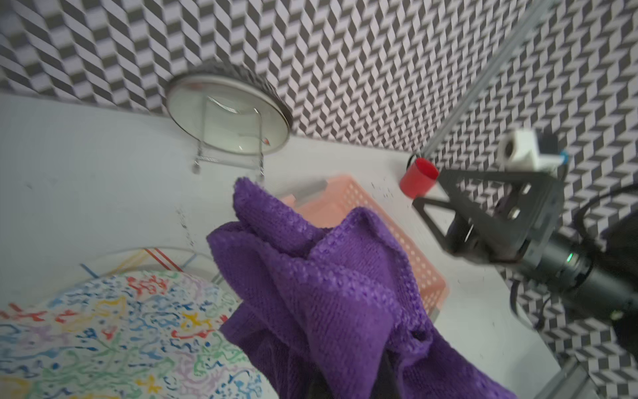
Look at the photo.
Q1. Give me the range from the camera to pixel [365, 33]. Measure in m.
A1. 0.494 m

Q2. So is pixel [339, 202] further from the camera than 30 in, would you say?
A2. No

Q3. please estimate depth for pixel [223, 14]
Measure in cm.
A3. 39.3 cm

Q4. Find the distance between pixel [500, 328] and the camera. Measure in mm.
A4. 521 mm

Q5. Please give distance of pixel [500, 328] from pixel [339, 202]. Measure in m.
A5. 0.465 m

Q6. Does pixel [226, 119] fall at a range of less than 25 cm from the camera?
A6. No

